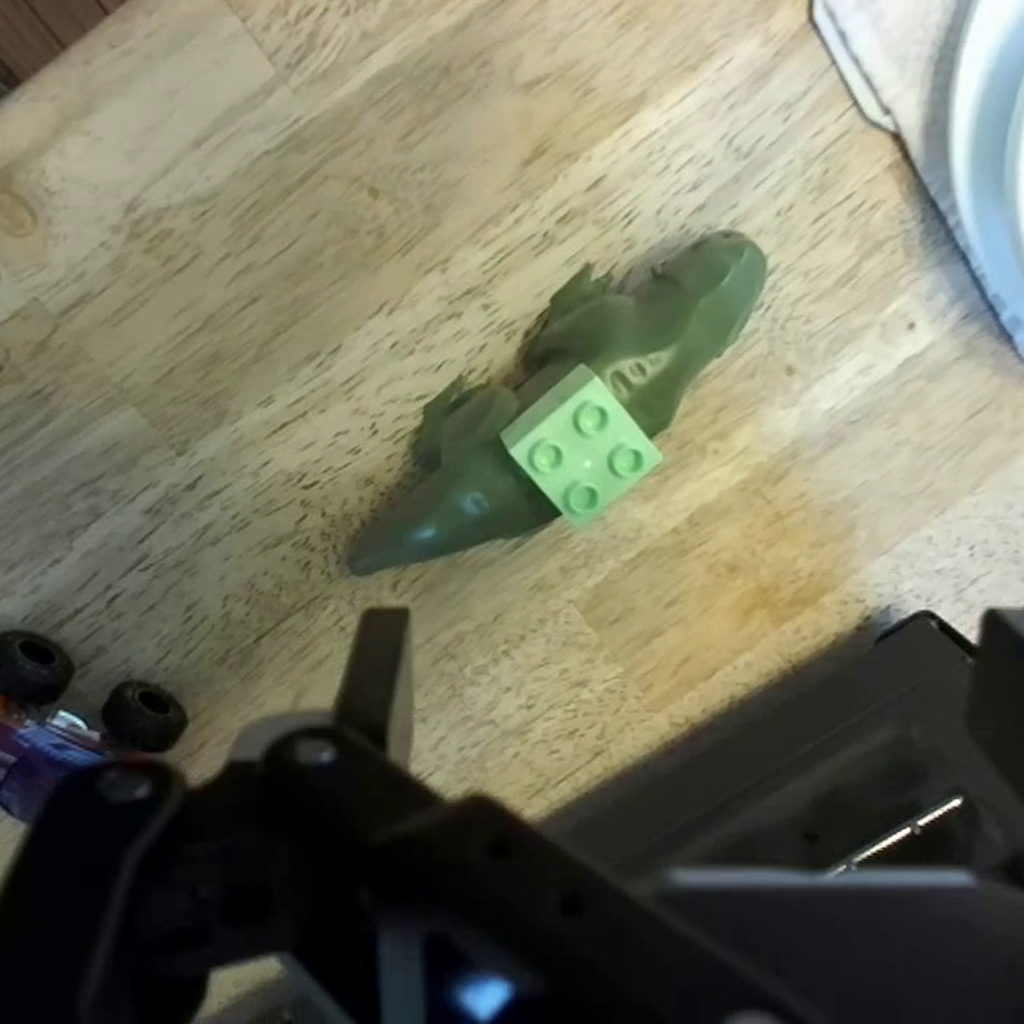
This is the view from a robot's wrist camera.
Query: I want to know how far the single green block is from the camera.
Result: I'd say 28.8 centimetres.
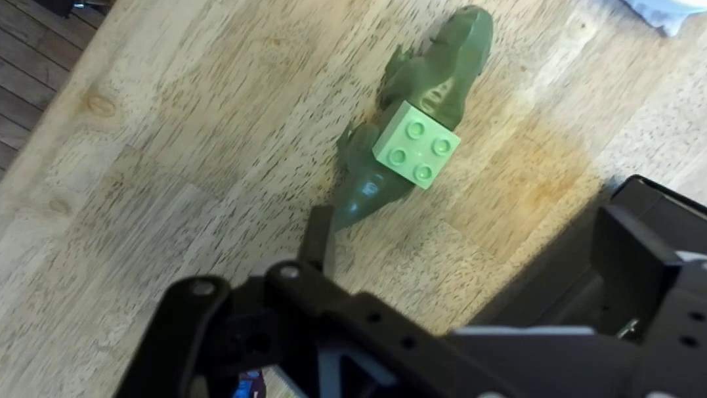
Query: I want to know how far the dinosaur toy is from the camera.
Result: I'd say 25.0 centimetres.
